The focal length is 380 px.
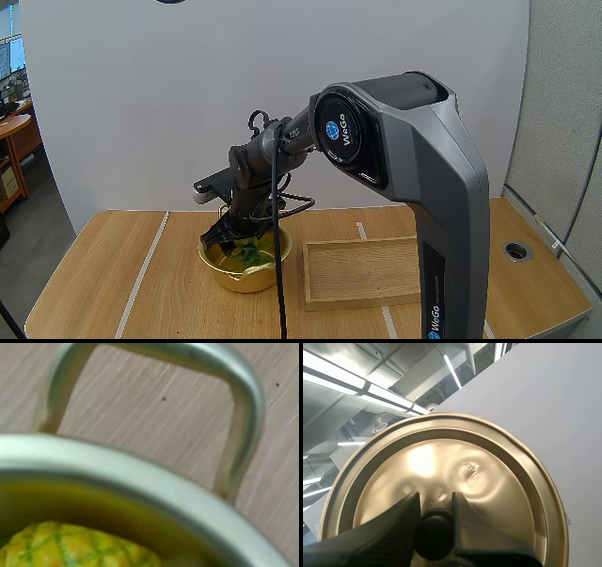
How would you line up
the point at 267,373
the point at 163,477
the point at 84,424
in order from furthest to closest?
the point at 267,373 > the point at 84,424 > the point at 163,477

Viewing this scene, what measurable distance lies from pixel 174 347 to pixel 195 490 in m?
0.033

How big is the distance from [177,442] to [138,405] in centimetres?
2.5

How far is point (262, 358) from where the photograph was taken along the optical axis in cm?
19.6

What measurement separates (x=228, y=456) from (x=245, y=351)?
0.055 m

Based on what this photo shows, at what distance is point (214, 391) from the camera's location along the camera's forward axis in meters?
0.186

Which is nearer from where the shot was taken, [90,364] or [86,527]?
[86,527]

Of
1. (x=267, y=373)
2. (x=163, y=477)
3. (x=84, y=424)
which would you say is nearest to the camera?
(x=163, y=477)

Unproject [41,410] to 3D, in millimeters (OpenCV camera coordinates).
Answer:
(-48, -19, 167)

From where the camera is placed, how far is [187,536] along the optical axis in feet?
0.307

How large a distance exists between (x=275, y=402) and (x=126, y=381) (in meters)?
0.072

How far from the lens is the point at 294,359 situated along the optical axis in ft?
0.652

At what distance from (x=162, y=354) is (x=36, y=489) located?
4.4 cm

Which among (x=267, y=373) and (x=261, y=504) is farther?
(x=267, y=373)

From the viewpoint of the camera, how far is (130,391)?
18.0cm

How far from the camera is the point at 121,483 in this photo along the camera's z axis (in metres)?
0.091

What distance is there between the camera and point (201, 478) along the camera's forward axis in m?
0.172

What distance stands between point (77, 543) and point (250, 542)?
42mm

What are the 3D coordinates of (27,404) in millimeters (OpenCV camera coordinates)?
(-55, -23, 170)

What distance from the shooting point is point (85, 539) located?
0.096m

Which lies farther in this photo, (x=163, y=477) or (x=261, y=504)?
(x=261, y=504)

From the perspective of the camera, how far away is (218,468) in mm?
175

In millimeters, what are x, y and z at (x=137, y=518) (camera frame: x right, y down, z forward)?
(-3, 17, 98)
